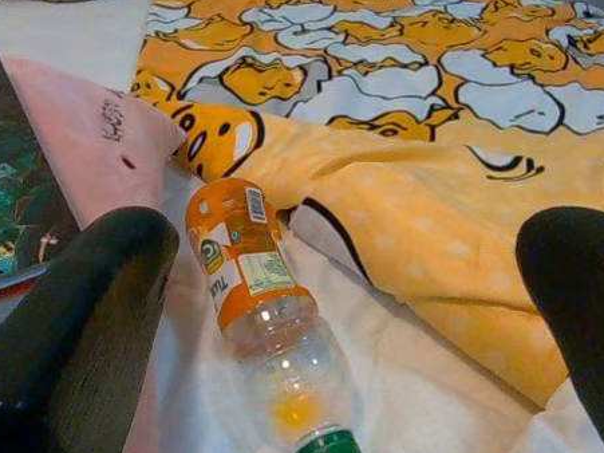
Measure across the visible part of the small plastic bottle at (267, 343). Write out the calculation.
True size ~ 5.2 cm
Endpoints: (235, 357), (324, 320)
Size in pixels = sqrt((324 - 235)**2 + (357 - 320)**2) = 96 px
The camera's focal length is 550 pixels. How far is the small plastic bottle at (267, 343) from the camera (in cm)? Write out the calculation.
Distance from the camera = focal length * true size / size in pixels = 550 * 5.2 / 96 = 29.8 cm
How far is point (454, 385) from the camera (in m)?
0.287
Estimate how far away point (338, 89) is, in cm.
61.6
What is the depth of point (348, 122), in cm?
53.8
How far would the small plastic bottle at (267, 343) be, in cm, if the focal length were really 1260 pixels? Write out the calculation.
Distance from the camera = focal length * true size / size in pixels = 1260 * 5.2 / 96 = 68.2 cm
